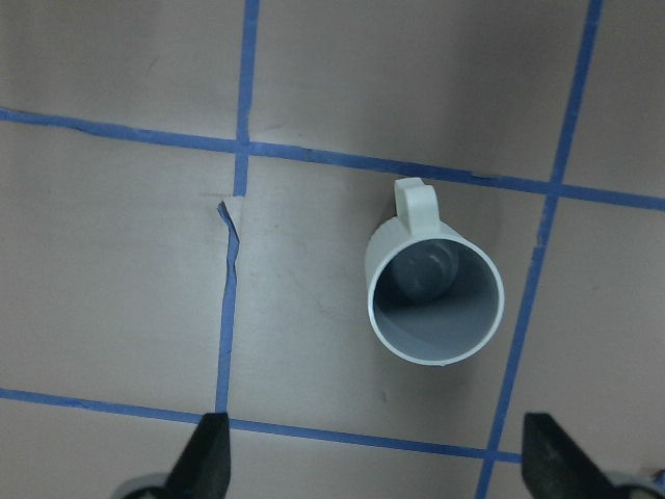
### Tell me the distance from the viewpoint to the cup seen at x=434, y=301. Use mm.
Roughly 381 millimeters

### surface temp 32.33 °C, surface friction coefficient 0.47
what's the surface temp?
32.33 °C

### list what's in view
white mug, blue tape lines, grey surface, dark gripper fingers

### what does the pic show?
A white mug sits on a grey surface marked with a grid of blue tape, with dark gripper fingers at the bottom edge.

